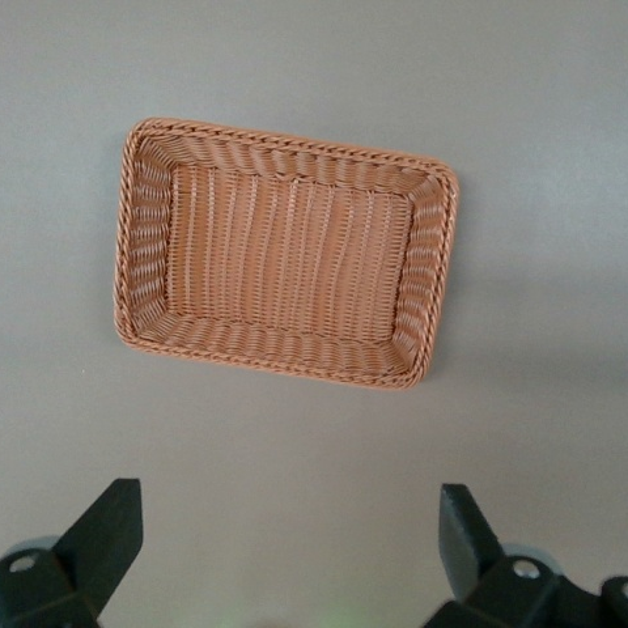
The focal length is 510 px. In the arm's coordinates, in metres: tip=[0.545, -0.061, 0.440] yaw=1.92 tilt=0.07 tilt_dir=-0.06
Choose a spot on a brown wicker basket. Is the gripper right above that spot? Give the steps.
Brown wicker basket: at (283, 254)
Spot straight below the gripper: (325, 314)
Gap right in the picture ≈ -0.047 m
Gap up in the picture ≈ 0.072 m
Picture right, in the arm's axes = (cos(yaw), sin(yaw)) = (cos(1.92), sin(1.92)) = (-0.342, 0.940)
Picture up, in the arm's axes = (-sin(yaw), cos(yaw)) = (-0.940, -0.342)
Move = gap right * picture right + gap up * picture up = -0.047 * (-0.342, 0.940) + 0.072 * (-0.940, -0.342) = (-0.052, -0.069) m
New position = tip + move = (0.545, -0.061) + (-0.052, -0.069) = (0.493, -0.130) m
Length of the move = sqrt((-0.052)^2 + (-0.069)^2) = 0.086 m
Lined up (within 0.02 m)? 0.086 >= 0.02, so no
